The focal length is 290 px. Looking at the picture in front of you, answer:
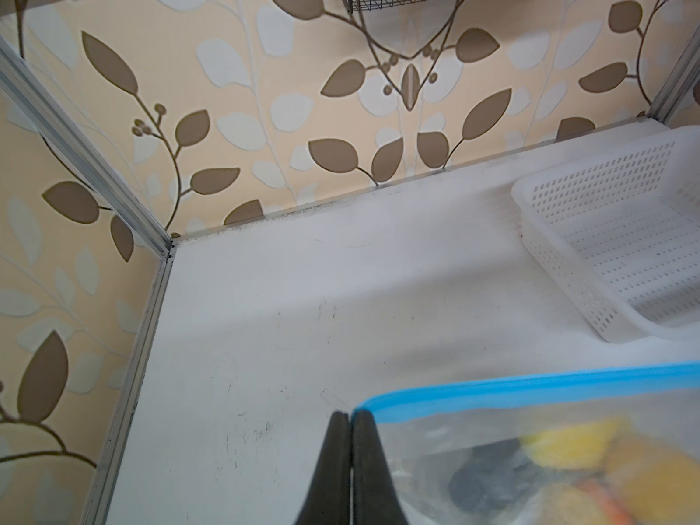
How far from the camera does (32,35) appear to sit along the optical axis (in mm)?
418

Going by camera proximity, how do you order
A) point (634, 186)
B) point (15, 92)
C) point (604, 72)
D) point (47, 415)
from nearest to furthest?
point (47, 415)
point (15, 92)
point (634, 186)
point (604, 72)

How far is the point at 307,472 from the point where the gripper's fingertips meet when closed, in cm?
32.9

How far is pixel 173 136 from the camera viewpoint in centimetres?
54.3

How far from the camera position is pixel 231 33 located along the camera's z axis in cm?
45.2

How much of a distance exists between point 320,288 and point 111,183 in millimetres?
448

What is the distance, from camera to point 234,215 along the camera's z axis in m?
0.684

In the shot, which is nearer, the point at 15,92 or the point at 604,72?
the point at 15,92

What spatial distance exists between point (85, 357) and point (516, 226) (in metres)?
0.753

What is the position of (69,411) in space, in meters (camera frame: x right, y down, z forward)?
(-0.403, 0.200, 0.423)

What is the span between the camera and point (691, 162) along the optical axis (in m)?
0.474

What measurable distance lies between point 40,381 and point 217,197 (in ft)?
1.303

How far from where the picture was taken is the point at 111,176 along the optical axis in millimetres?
564

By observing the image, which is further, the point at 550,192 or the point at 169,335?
the point at 169,335

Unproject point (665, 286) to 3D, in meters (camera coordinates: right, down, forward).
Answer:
(0.457, 0.033, 0.418)

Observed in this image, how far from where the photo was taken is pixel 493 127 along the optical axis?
2.122 ft

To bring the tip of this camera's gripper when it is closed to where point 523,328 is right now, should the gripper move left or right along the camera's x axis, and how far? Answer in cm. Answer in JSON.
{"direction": "right", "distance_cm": 25.1}

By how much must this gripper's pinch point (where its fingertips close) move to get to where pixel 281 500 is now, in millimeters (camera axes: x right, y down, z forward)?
(-81, 212, 252)

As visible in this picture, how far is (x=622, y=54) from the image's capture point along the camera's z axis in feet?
1.919

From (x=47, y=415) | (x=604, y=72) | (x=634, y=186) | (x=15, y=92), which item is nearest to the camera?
(x=47, y=415)

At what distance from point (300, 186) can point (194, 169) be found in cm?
21.4

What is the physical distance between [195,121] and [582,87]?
79.1 cm

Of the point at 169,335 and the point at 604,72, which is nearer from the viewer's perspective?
the point at 169,335

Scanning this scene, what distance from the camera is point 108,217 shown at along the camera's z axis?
1.880 ft

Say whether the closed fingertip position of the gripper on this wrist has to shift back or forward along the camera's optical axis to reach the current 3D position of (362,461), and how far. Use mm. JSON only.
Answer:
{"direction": "back", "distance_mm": 23}

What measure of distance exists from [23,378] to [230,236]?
0.365 m

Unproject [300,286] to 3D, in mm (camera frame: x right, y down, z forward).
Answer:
(-89, 41, 531)
